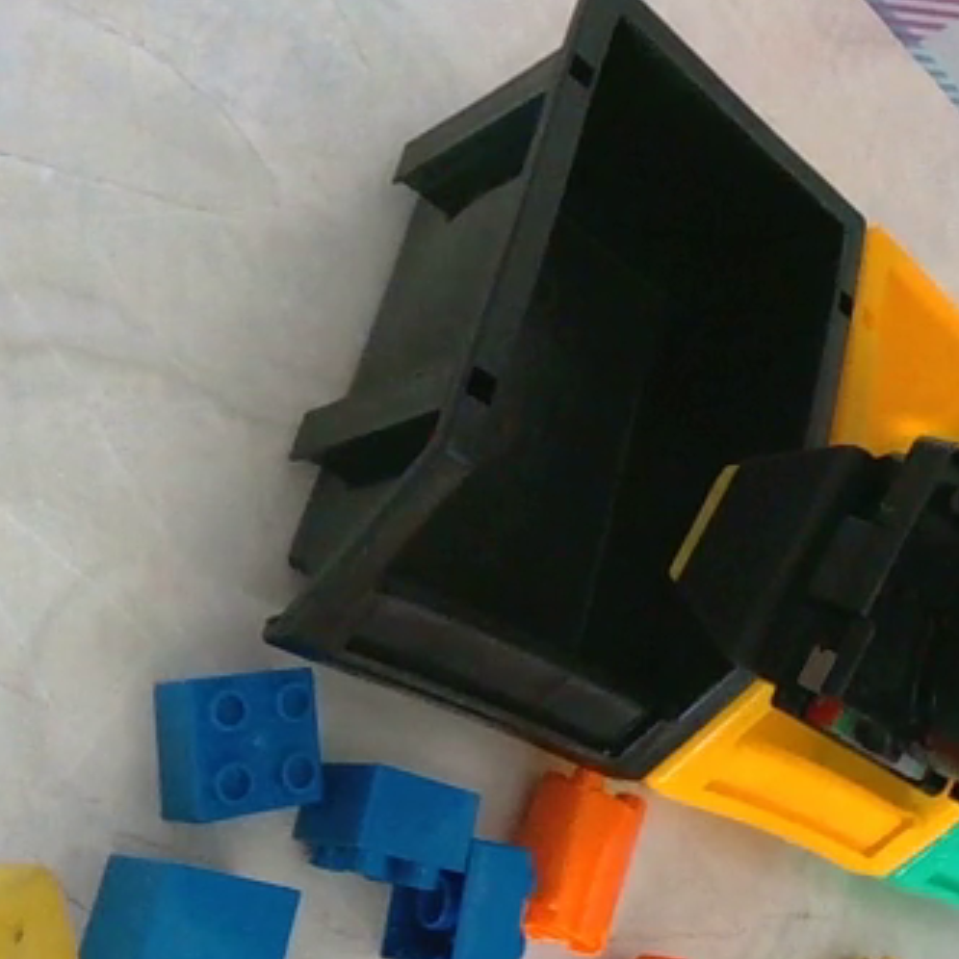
- Would light from a torch held at the blue lego @ (186,943) have to travel right or left across the picture to reach the blue brick @ (385,821)?
A. left B. right
- B.
- If this photo were mirrored horizontally, would the blue lego @ (186,943) appear to the right or left of the blue brick @ (385,821)?
A. right B. left
- A.
